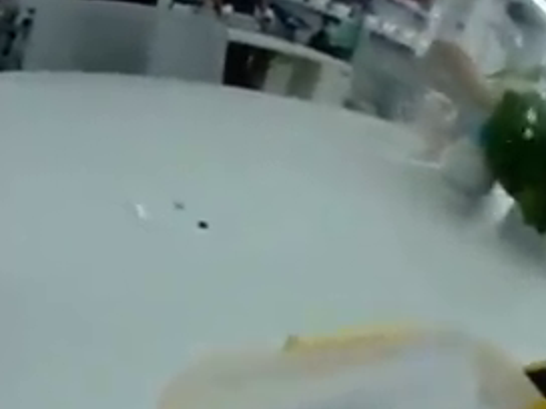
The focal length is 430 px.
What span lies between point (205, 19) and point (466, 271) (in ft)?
2.527

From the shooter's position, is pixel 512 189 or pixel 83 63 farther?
pixel 83 63

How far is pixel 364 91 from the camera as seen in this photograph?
2.288 meters

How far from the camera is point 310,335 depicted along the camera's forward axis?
273 mm

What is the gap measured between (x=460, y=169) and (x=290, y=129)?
0.328m

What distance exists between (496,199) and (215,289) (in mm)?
735

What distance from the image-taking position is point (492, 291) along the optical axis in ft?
1.375

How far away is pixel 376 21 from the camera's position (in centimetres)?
451.1

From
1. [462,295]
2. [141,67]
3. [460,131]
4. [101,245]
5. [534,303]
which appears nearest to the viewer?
[101,245]

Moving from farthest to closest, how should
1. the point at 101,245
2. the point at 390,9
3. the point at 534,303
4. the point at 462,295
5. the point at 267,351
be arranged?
the point at 390,9
the point at 534,303
the point at 462,295
the point at 101,245
the point at 267,351

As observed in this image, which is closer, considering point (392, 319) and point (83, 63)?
point (392, 319)

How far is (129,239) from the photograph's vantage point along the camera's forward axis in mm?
315

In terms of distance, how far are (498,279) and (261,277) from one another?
1.030 ft

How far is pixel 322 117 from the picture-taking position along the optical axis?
910 mm

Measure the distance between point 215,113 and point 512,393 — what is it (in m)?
0.611

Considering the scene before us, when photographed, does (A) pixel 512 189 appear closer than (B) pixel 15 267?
No

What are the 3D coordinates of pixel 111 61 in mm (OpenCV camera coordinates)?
(-334, -316, 821)

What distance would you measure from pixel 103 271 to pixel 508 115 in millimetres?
612

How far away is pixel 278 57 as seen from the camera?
3.507 metres

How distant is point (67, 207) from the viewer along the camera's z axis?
1.088 ft

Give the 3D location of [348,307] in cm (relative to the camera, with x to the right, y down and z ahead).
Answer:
(5.8, 7.8, 31.4)

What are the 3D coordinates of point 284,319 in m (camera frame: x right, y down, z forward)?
(0.007, 0.077, 0.280)

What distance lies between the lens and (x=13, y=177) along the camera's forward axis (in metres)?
0.354
